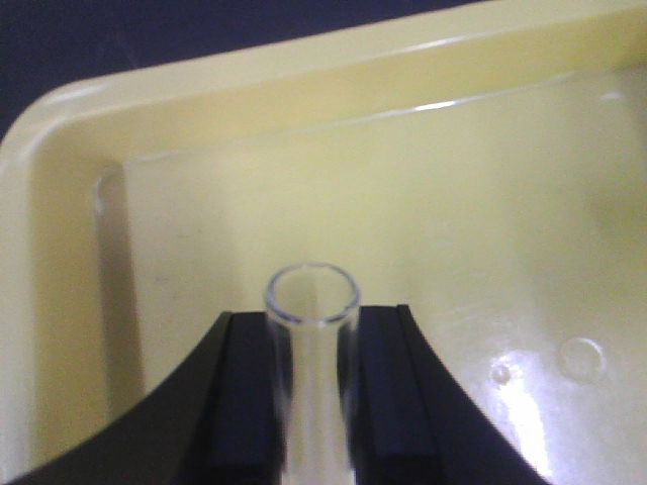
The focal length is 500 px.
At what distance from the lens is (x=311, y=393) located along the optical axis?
0.385 feet

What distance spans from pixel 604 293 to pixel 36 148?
22.1 cm

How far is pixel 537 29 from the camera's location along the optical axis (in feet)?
0.609

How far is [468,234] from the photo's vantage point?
0.661 ft

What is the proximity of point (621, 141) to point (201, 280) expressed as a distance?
180 mm

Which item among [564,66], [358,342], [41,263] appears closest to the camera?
[358,342]

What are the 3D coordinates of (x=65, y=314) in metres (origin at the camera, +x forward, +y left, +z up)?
(0.182, 0.090, -0.033)

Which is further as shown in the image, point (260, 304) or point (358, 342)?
point (260, 304)

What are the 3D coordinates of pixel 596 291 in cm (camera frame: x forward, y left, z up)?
(19.5, -10.8, -2.6)

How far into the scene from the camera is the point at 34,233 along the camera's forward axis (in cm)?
18.1

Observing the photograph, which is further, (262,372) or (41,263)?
(41,263)

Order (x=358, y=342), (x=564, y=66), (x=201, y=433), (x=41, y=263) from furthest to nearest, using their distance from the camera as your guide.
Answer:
1. (x=564, y=66)
2. (x=41, y=263)
3. (x=358, y=342)
4. (x=201, y=433)

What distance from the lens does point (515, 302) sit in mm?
195

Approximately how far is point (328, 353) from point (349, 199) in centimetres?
10.6

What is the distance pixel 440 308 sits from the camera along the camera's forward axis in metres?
0.197

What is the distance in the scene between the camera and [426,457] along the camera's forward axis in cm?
6.8

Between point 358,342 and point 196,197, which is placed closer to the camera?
point 358,342

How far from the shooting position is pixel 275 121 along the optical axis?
8.03 inches

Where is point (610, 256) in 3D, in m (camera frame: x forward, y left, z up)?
(0.197, -0.114, -0.012)

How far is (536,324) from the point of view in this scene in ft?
0.635

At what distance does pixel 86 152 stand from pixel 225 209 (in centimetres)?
5.9

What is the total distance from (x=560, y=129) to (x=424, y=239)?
0.073 meters

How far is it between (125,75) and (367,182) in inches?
4.04
